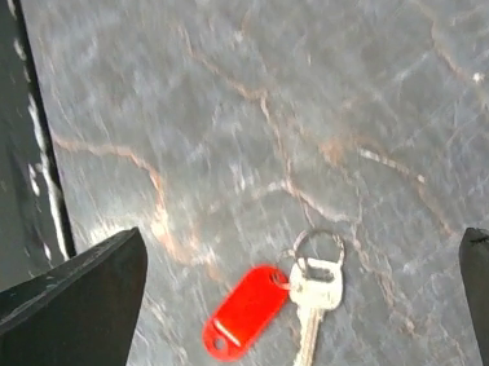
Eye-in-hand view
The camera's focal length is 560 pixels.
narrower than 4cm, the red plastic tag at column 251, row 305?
Yes.
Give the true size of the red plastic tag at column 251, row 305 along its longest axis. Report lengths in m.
About 0.049m.
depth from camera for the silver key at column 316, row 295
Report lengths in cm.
About 25.4cm.
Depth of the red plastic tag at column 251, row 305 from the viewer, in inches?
About 10.0in.
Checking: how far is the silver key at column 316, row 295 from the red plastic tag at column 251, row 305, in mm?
About 30mm.
